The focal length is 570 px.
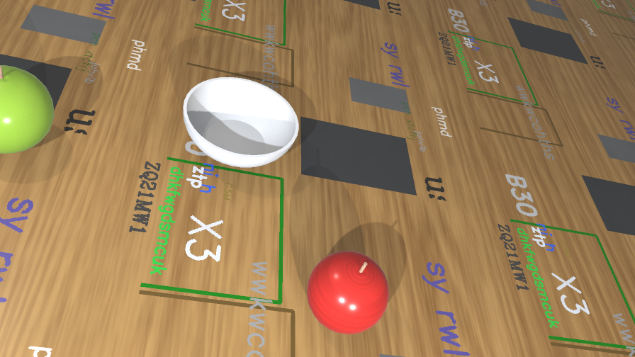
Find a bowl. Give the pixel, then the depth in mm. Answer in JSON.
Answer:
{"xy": [239, 121], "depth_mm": 561}

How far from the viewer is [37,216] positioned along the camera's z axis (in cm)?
43.1

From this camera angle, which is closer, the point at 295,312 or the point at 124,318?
the point at 124,318

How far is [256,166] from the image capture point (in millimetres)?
505

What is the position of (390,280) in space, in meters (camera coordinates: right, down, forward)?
(0.062, 0.087, 0.490)

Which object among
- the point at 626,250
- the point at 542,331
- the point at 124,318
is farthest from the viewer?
the point at 626,250

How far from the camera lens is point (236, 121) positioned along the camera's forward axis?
0.559 meters

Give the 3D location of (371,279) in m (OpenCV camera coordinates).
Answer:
(0.039, 0.073, 0.413)

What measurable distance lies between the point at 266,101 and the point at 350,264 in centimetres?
21.3

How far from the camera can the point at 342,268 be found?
0.413 meters

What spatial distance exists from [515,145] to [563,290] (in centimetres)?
20.0

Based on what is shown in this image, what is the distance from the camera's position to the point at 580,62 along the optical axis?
2.891ft

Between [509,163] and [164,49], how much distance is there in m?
0.401

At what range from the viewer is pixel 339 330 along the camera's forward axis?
416 mm

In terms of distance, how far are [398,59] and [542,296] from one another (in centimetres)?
34.7

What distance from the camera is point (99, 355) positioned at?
37.7 centimetres

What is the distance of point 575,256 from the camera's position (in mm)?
580

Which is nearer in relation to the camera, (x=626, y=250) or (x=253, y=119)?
(x=253, y=119)
